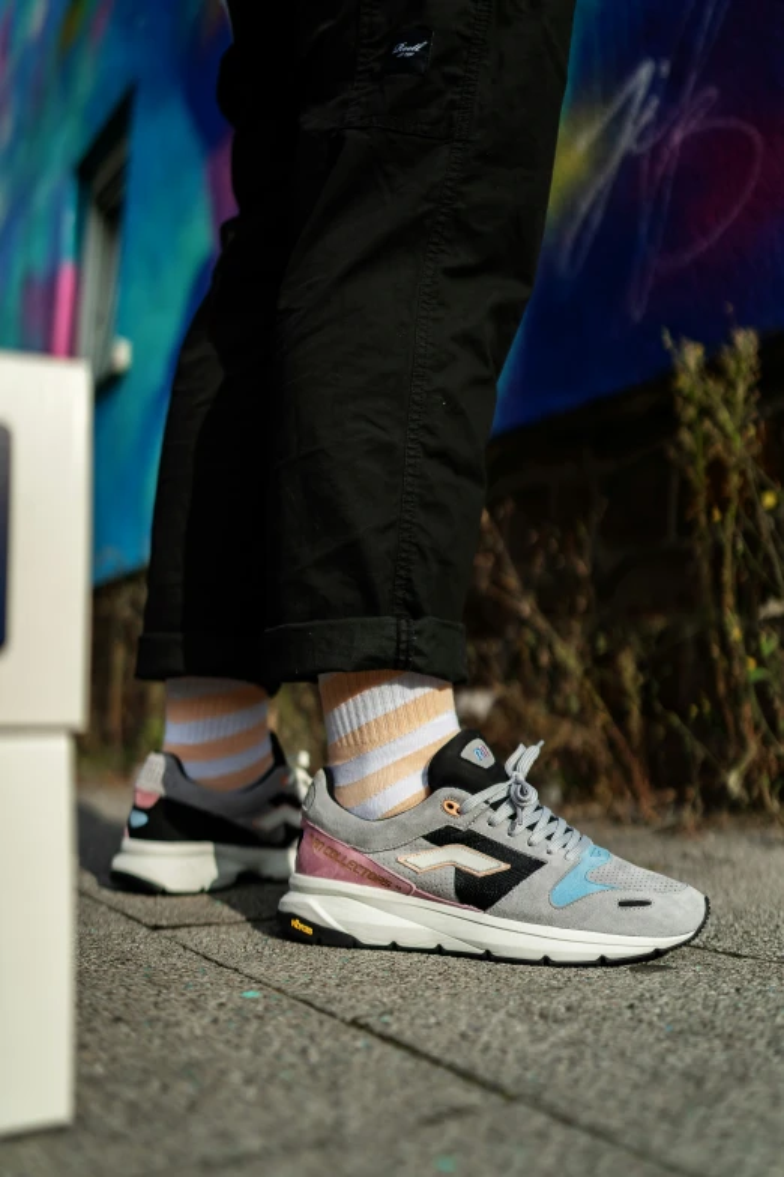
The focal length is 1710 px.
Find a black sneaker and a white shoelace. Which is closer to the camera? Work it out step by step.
Black sneaker: at (206, 833), depth: about 136.8 cm
White shoelace: at (527, 806), depth: about 116.4 cm
Comparison: 116.4 < 136.8
Closer to the camera: white shoelace
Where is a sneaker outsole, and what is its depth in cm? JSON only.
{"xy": [545, 961], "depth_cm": 111.6}
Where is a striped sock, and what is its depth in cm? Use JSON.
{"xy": [385, 737], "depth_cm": 116.6}
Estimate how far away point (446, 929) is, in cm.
114.1
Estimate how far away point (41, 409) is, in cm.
85.0
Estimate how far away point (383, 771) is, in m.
1.170
